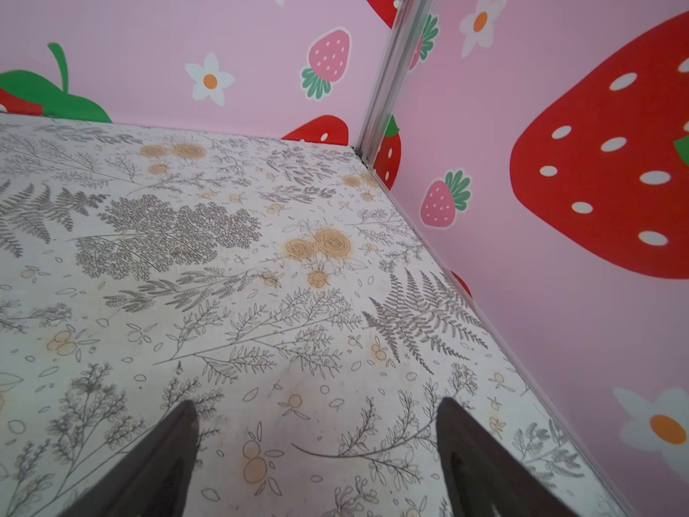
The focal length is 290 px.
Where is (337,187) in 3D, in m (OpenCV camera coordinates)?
(-0.012, -0.092, 0.398)

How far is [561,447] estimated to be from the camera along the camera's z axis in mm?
235

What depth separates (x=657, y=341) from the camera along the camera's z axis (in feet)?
0.80

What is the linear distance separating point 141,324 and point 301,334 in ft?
0.38

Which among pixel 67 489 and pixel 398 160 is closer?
pixel 67 489

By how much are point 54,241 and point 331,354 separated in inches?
9.33

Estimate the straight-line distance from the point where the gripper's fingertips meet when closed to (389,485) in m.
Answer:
0.12

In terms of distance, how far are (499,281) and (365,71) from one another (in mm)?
362

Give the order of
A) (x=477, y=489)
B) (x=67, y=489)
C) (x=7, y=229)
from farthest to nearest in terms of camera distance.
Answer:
(x=7, y=229)
(x=67, y=489)
(x=477, y=489)

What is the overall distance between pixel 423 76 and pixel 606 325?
362 millimetres

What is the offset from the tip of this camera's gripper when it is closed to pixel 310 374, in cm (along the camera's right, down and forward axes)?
(-1.5, 2.9, 11.3)

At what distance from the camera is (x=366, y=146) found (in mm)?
535

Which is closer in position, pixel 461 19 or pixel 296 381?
pixel 296 381

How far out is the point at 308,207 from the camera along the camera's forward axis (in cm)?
34.7

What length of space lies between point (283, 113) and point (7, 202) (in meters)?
0.35

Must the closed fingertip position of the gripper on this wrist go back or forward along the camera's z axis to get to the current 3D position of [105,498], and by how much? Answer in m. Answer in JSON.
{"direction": "back", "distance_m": 0.039}

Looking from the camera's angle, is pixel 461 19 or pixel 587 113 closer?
pixel 587 113

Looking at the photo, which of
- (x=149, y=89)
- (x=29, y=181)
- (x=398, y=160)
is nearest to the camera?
(x=29, y=181)

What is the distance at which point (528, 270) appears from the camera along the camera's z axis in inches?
12.54

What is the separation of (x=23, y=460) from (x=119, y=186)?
0.749ft

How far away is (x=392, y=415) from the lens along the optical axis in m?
0.21

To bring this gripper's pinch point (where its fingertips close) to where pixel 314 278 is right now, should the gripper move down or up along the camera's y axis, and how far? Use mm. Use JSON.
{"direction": "up", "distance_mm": 31}

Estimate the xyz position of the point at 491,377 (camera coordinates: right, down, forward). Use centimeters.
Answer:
(12.2, 9.3, 25.9)

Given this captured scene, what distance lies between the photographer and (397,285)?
29.9 cm

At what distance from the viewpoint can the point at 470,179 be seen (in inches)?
14.75

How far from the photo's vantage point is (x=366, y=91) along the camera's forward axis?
49.6cm

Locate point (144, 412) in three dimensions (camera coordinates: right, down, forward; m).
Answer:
(-0.117, 0.084, 0.159)
